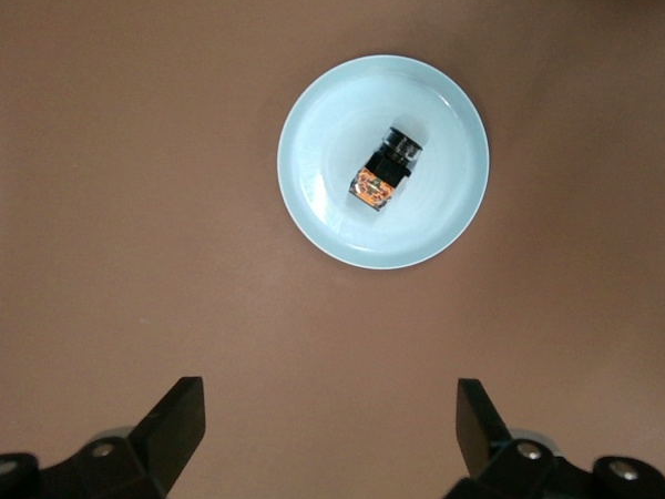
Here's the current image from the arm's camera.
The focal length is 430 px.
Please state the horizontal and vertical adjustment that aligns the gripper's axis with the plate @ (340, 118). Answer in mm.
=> 6 left; 150 up
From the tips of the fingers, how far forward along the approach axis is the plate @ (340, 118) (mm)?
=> 230
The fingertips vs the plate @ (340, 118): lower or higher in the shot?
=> lower
